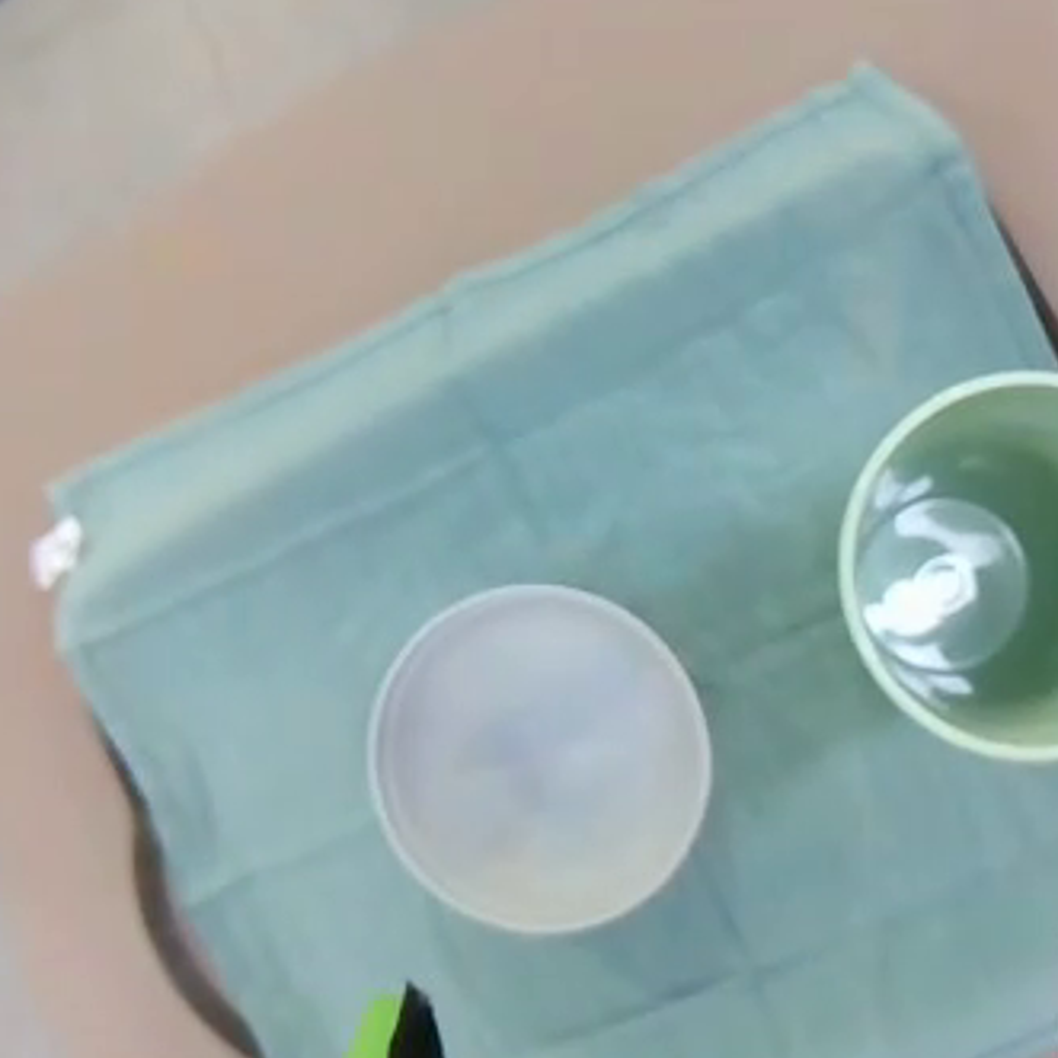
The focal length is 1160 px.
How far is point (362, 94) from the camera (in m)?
0.422
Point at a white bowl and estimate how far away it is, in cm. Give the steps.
Pixel: (538, 755)
Opposite edges: (540, 586), (540, 934)
Size in the image = 934 - 586 = 348 px
Real size ≈ 11.8 cm
Depth = focal length * real size / size in the image = 1160 * 11.8 / 348 = 39.3 cm
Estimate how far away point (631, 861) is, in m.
0.387
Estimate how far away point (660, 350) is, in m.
0.406
